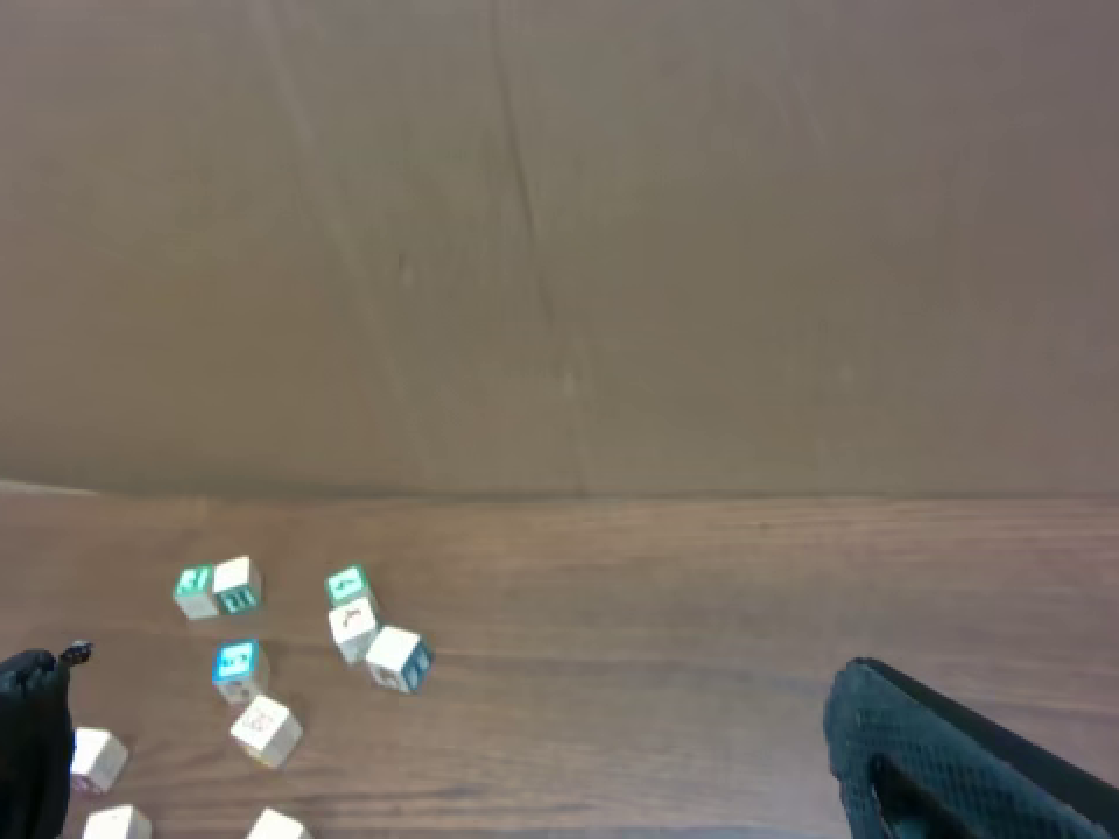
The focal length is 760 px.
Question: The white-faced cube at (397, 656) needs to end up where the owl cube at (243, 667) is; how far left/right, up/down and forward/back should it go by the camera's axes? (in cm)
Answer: left 11.2 / down 1.6 / forward 2.3

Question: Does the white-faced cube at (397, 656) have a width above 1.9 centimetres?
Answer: Yes.

